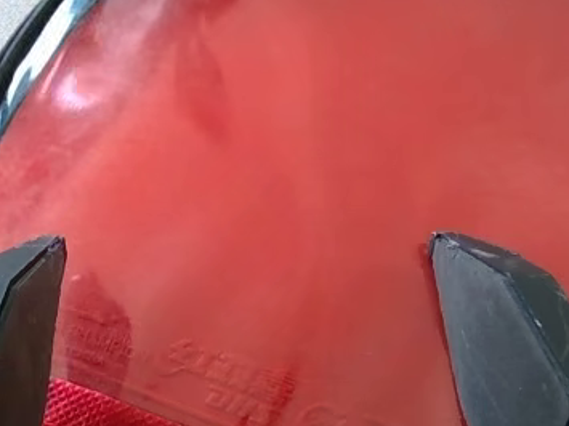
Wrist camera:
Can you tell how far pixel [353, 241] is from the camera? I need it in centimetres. 13.4 centimetres.
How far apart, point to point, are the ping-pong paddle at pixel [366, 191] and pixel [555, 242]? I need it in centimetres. 3.9 centimetres.
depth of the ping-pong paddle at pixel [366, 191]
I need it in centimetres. 13.9 centimetres.
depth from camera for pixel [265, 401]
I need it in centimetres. 12.2 centimetres.
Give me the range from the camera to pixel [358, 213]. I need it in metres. 0.137 metres.
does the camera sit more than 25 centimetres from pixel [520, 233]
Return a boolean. False
